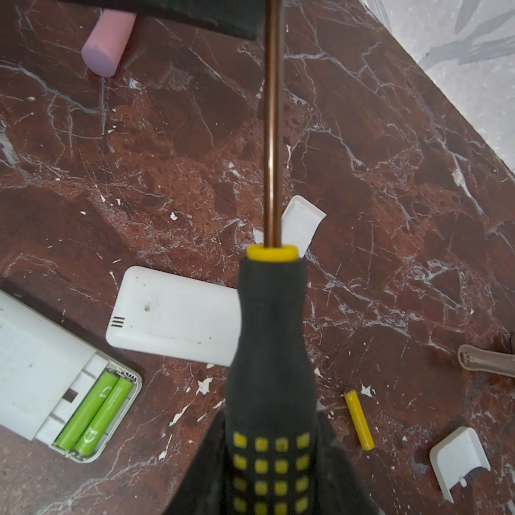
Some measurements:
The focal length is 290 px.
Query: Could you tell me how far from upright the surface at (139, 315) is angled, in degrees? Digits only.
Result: 88
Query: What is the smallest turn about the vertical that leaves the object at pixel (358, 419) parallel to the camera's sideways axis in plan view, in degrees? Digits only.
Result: 70
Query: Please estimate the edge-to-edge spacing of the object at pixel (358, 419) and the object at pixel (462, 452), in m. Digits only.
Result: 0.06
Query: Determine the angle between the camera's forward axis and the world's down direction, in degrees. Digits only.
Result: 24
